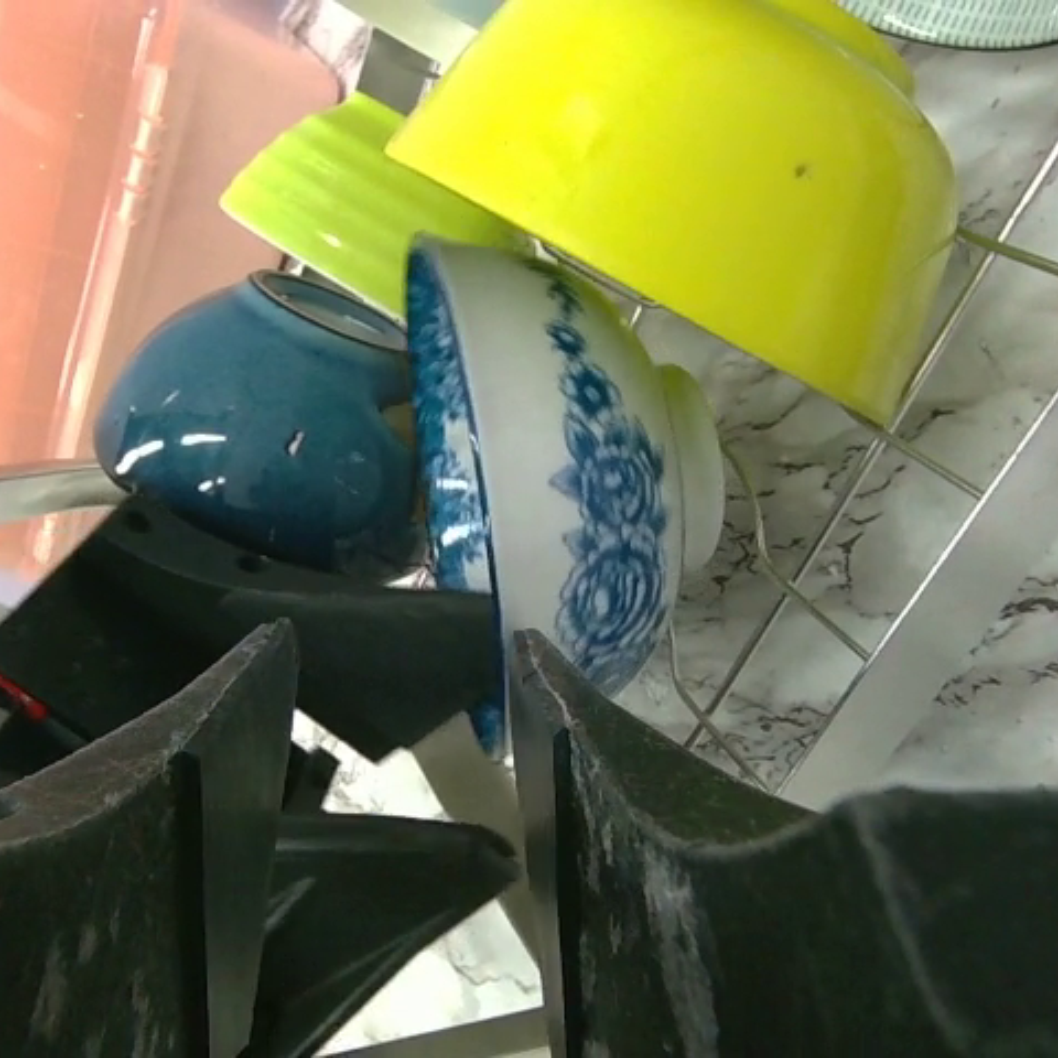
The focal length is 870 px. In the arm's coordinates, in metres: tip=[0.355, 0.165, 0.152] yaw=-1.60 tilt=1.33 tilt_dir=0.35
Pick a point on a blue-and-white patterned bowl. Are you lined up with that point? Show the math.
Blue-and-white patterned bowl: pixel (569, 452)
Spot straight below the gripper: (861, 679)
Gap right in the image ≈ 0.005 m (measured parallel to the ground, though from here the point appears left of the landing spot)
Gap up in the image ≈ 0.041 m
Image right, in the arm's axes = (cos(yaw), sin(yaw)) = (cos(-1.60), sin(-1.60)) = (-0.029, -1.000)
Image up, in the arm's axes = (-sin(yaw), cos(yaw)) = (1.000, -0.029)
Move = gap right × image right + gap up × image up = 0.005 × (-0.029, -1.000) + 0.041 × (1.000, -0.029) = (0.041, -0.006) m
Target = tip + move = (0.355, 0.165) + (0.041, -0.006) = (0.396, 0.159) m
Length of the move = √(0.041² + (-0.006)²) = 0.041 m
Lined up (within 0.02 m)? 0.041 ≥ 0.02, so no
